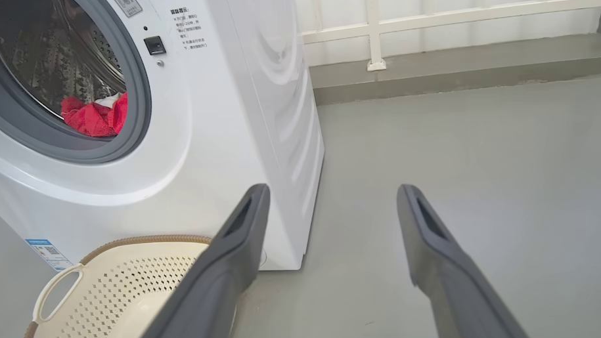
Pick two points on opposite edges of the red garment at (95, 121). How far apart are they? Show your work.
Real size ≈ 6.1 cm
Edge pixels: (94, 102), (96, 136)
Apparent size = √((96 - 94)² + (136 - 102)²) = 34 px
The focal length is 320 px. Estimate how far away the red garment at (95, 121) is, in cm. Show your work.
Depth = focal length · real size / apparent size = 320 · 6.1 / 34 = 57.4 cm
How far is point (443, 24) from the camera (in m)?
1.222
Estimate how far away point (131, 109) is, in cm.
46.5
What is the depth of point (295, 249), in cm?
61.4
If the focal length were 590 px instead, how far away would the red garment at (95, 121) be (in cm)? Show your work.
Depth = focal length · real size / apparent size = 590 · 6.1 / 34 = 105.9 cm
